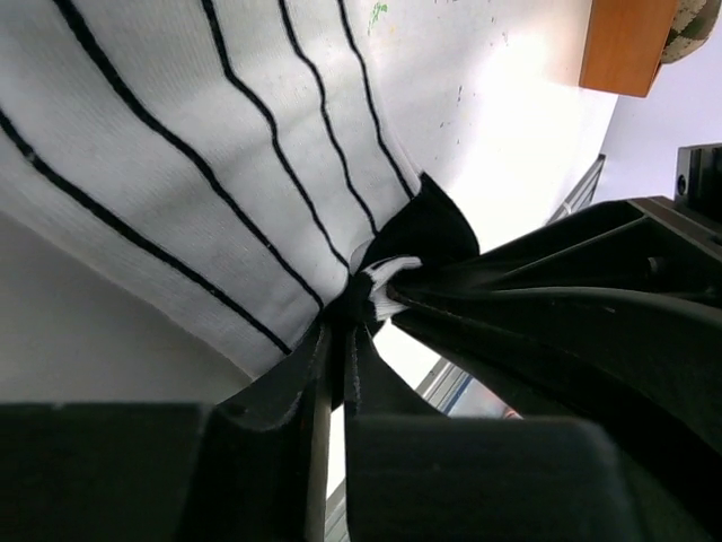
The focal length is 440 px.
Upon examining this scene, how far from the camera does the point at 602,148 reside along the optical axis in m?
0.61

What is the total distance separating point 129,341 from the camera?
3.73 inches

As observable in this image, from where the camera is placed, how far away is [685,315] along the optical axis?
6.6cm

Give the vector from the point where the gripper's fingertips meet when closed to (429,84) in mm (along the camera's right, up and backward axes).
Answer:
(31, 85, -7)

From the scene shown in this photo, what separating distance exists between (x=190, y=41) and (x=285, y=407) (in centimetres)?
6.5

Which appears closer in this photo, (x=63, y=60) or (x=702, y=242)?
(x=63, y=60)

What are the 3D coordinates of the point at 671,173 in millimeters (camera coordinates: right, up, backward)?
(414, 133, -579)

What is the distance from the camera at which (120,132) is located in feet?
0.23

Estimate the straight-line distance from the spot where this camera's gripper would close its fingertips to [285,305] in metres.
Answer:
0.03

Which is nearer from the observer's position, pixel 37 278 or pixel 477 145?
pixel 37 278

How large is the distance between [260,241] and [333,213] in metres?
0.03

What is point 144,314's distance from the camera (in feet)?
0.31

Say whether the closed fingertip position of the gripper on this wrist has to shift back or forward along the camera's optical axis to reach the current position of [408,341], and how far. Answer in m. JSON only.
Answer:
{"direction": "forward", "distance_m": 0.091}

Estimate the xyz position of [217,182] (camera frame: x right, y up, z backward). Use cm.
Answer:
(-2.9, 1.9, -9.1)

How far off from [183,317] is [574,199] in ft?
1.78

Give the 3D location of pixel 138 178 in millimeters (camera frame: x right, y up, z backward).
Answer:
(-39, 17, -76)

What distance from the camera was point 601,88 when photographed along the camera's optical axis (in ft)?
1.08

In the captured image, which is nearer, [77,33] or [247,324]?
[77,33]

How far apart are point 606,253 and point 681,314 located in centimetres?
5.3

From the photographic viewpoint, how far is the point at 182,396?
114mm

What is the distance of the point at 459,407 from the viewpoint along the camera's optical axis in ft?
1.25

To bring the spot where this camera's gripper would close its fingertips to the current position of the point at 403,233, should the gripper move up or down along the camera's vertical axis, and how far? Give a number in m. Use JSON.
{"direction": "up", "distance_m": 0.031}

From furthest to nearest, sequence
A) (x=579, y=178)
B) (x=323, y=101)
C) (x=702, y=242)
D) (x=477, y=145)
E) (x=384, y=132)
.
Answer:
1. (x=579, y=178)
2. (x=477, y=145)
3. (x=384, y=132)
4. (x=323, y=101)
5. (x=702, y=242)

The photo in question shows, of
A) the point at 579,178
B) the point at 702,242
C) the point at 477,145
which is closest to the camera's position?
the point at 702,242

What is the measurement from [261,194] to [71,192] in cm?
4.1

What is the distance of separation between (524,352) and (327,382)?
50 mm

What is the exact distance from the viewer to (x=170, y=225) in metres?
0.09
